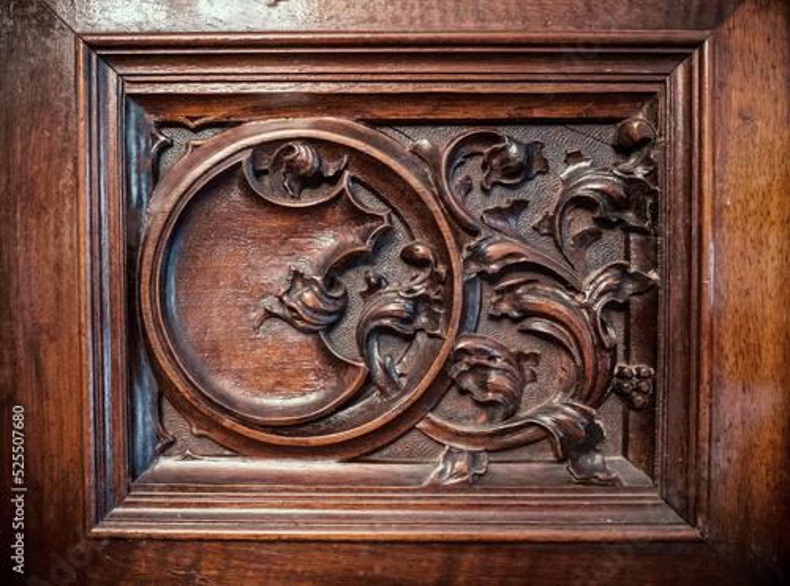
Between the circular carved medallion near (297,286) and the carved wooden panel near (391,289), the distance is 61mm.
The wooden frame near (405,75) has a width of 394mm.
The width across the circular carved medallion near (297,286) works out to 211mm.
